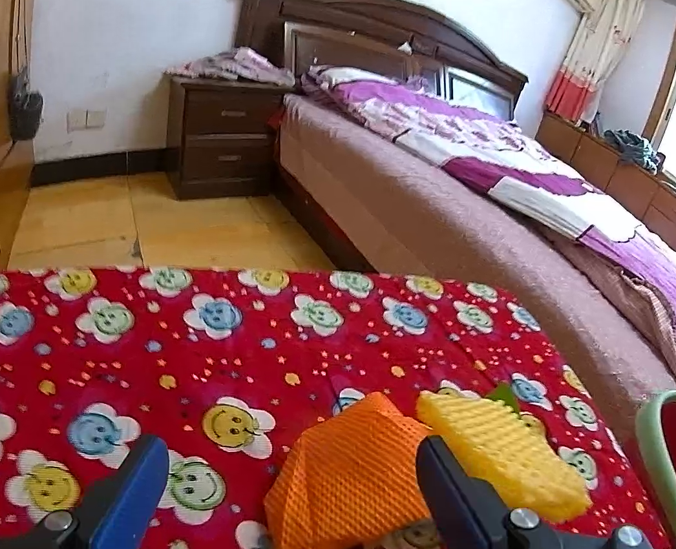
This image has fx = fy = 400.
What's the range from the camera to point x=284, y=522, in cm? about 14 centimetres
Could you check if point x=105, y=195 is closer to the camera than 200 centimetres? yes
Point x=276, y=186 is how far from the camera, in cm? about 171 centimetres
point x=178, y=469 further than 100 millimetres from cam yes
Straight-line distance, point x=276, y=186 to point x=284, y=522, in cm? about 166 centimetres
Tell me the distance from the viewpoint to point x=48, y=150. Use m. about 1.37 metres
